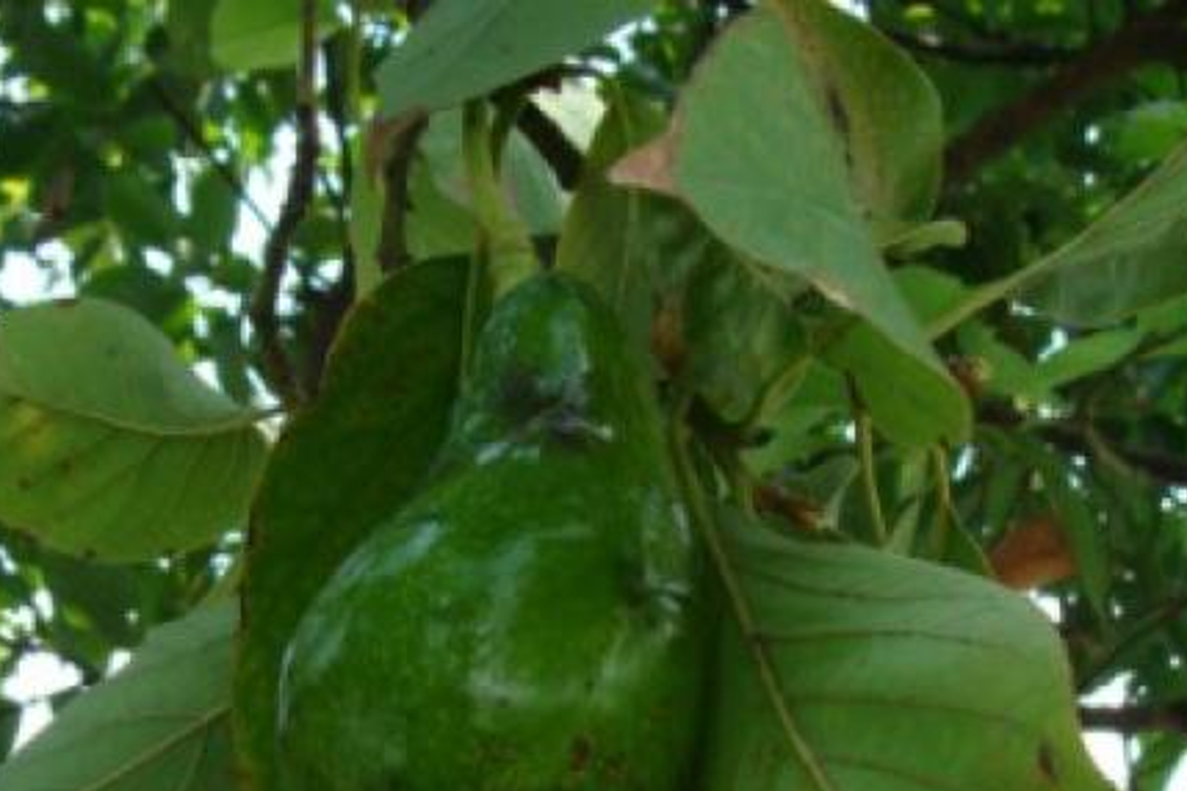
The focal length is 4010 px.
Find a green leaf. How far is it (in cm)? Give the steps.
Pixel: (347, 471)
Edges: (242, 764), (441, 261)
Apparent size = √((441 − 242)² + (764 − 261)²) = 541 px
Physical size ≈ 12.7 cm
Distance = focal length × physical size / apparent size = 4010 × 12.7 / 541 = 94.1 cm
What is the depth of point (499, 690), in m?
0.82
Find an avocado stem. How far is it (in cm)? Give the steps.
Pixel: (493, 200)
Edges: (477, 106), (510, 289)
Apparent size = √((510 − 477)² + (289 − 106)²) = 186 px
Physical size ≈ 4.4 cm
Distance = focal length × physical size / apparent size = 4010 × 4.4 / 186 = 94.9 cm
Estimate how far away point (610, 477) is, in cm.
87.9
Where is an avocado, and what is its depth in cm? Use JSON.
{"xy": [502, 656], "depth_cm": 82.7}
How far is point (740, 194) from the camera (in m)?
0.78
